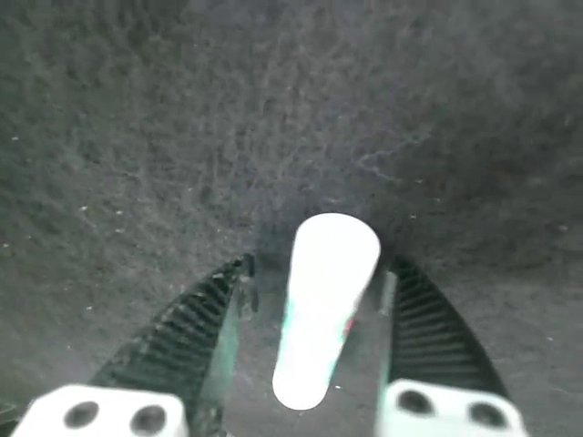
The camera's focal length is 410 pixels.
* **distance from camera to point (384, 16):** 7 cm
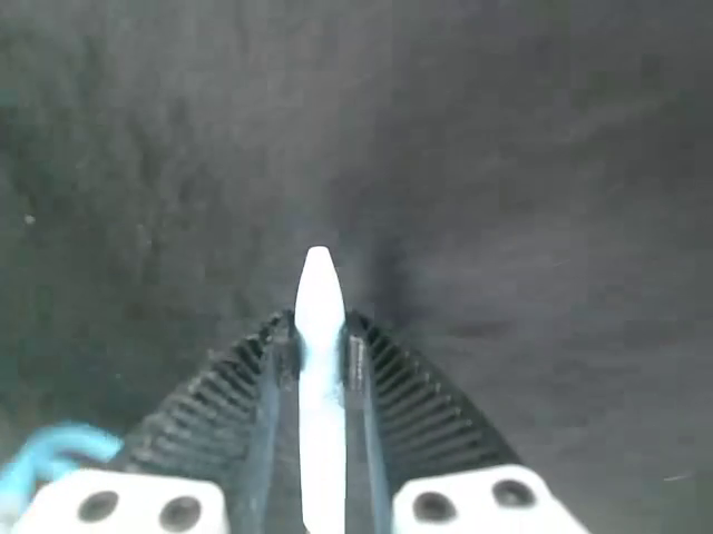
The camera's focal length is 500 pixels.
* **distance from camera to point (84, 512):** 7 cm
